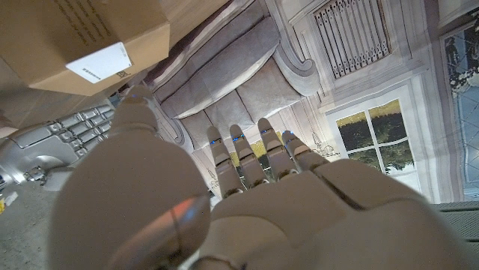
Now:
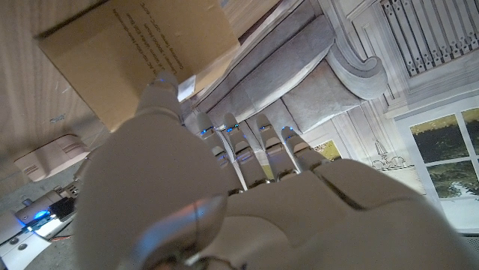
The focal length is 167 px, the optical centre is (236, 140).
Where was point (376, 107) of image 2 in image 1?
[312, 103]
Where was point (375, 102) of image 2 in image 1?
[311, 98]
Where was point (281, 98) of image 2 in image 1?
[236, 90]
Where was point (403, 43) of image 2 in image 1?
[329, 50]
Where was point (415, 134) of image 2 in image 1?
[340, 127]
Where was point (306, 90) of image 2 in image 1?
[257, 84]
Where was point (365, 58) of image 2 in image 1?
[303, 59]
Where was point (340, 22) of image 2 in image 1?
[284, 25]
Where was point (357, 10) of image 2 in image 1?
[296, 17]
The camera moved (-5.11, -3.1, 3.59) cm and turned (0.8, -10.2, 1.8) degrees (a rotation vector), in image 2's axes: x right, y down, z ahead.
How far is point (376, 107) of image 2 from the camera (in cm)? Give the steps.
Same point in image 1: (312, 103)
Lens distortion: small
Without the rotation = (312, 103) rotated by (-0.8, 10.2, -1.8) degrees = (350, 99)
Parallax in x = 350 - 376 = -26 px
Pixels from centre = 350 - 236 = 114 px
Depth = (focal length · move right - pixels from centre · move ahead) / parallax = (167 · (-5.11) - 114 · 3.59) / (-26) = (-853.37 - 409.26) / (-26) = -1262.63 / (-26) = 48.6 cm
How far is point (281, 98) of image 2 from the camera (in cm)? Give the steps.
Same point in image 1: (236, 90)
Lens distortion: small
Without the rotation = (236, 90) rotated by (-0.8, 10.2, -1.8) degrees = (264, 91)
Parallax in x = 264 - 281 = -17 px
Pixels from centre = 264 - 236 = 28 px
Depth = (focal length · move right - pixels from centre · move ahead) / parallax = (167 · (-5.11) - 28 · 3.59) / (-17) = (-853.37 - 100.52) / (-17) = -953.89 / (-17) = 56.1 cm
